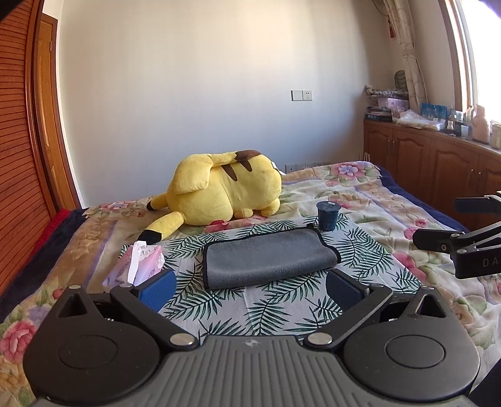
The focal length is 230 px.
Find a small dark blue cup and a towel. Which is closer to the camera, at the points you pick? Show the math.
Small dark blue cup: at (327, 216), depth ≈ 60.0 cm
Towel: at (269, 258), depth ≈ 51.2 cm
Depths: 51.2 < 60.0
Closer: towel
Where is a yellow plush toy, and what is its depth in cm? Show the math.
Location: (219, 197)
Edge pixels: (199, 154), (215, 223)
Size in the image = √((215 − 199)² + (223 − 154)²) = 71 px
Real size ≈ 22.8 cm
Depth = focal length × real size / size in the image = 230 × 22.8 / 71 = 73.9 cm
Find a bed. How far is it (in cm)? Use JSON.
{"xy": [391, 200], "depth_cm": 79.5}
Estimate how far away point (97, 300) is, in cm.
8.0
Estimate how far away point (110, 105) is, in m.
1.351
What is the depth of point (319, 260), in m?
0.471
